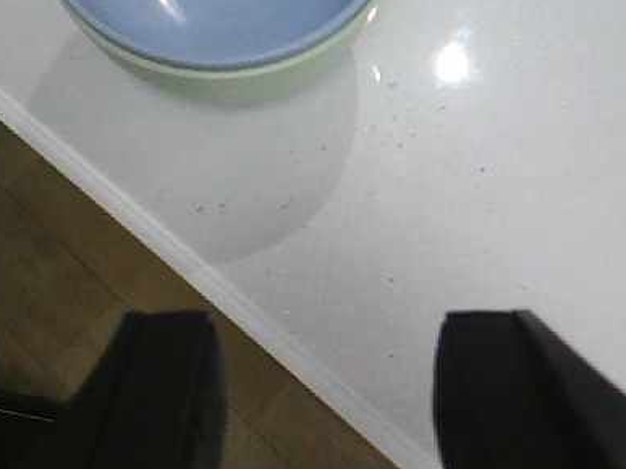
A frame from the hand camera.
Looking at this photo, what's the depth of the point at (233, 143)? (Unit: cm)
33.5

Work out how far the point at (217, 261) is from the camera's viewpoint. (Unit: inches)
12.5

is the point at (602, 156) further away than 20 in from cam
No.

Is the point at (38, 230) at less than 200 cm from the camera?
Yes.

